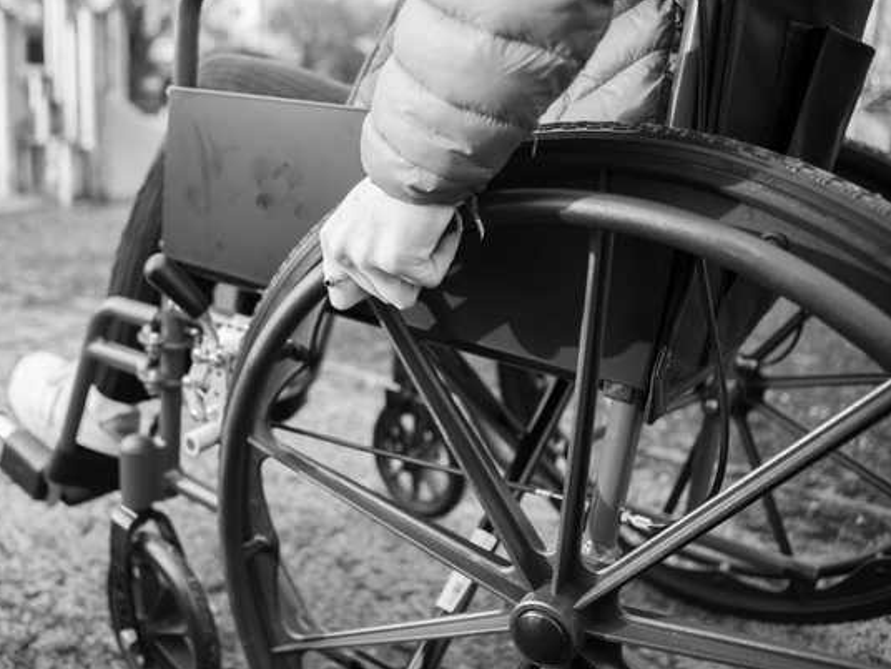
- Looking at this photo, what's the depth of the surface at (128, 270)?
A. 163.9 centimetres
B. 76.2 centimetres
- A
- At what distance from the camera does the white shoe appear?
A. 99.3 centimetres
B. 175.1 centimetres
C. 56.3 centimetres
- B
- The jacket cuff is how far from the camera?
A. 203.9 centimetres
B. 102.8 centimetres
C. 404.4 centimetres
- B
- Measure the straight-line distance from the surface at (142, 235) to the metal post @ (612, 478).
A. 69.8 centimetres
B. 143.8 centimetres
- A
